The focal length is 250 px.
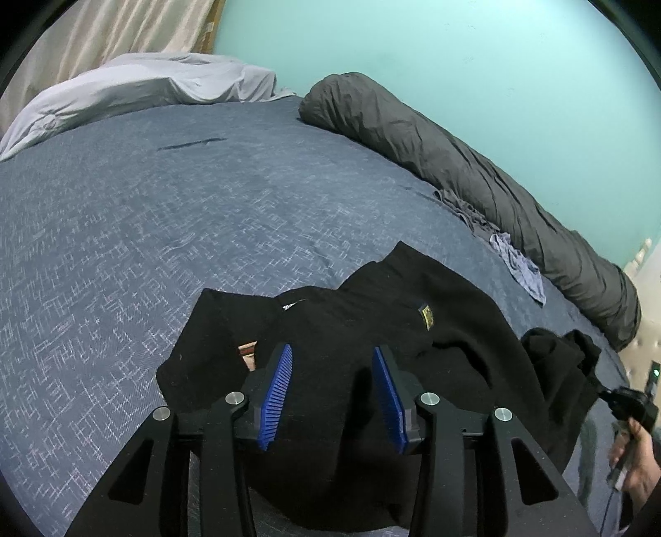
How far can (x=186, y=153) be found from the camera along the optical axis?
33.4 centimetres

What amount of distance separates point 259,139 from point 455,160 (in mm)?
580

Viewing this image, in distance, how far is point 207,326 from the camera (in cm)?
16.1

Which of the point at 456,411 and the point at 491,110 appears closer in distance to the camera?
the point at 456,411

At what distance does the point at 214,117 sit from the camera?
1.653 ft

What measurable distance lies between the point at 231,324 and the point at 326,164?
0.43m

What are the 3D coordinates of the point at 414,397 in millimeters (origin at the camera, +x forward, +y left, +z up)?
(75, -28, -39)

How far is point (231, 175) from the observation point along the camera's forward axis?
0.33 meters

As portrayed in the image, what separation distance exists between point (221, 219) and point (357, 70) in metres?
1.03

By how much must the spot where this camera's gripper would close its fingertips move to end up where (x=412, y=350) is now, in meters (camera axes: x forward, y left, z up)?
(0.059, -0.066, -0.021)

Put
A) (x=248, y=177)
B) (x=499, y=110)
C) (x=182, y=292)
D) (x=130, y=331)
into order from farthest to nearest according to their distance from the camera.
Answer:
(x=499, y=110)
(x=248, y=177)
(x=182, y=292)
(x=130, y=331)

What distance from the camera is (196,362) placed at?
0.14 metres

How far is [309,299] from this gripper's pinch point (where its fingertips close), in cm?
7.9

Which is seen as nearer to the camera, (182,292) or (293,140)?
(182,292)

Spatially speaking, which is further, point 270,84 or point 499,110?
point 270,84

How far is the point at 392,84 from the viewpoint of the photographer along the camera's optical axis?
0.80 meters

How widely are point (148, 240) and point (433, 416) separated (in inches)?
10.07

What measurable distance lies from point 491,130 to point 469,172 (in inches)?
13.75

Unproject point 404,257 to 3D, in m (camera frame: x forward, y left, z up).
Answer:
(0.289, -0.087, 0.027)

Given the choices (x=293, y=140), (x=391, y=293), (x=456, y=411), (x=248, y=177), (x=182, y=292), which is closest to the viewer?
(x=456, y=411)

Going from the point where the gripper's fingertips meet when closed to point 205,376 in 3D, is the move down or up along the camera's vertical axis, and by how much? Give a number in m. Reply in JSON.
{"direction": "down", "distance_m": 0.025}

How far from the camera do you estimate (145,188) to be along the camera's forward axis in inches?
9.39

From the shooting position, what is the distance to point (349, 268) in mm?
283

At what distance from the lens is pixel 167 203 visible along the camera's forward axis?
23.9 cm

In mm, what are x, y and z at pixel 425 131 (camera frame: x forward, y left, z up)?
(672, -304, 478)

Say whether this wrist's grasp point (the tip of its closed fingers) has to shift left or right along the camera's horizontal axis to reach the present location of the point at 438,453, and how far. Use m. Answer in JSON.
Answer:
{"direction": "right", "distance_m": 0.028}

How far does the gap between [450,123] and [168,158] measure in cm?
99.3
